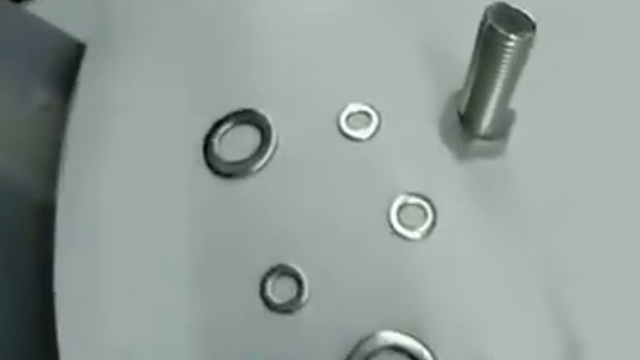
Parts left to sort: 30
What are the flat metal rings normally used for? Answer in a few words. Spreading a fastener's load
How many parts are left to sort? There are 30 parts left to sort.
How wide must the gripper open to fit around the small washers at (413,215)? I'd estimate 19 millimeters.
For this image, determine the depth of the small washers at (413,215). About 158 millimeters from the camera.
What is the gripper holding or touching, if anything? No gripper can be seen holding or touching anything in this photo.
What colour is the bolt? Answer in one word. Silver
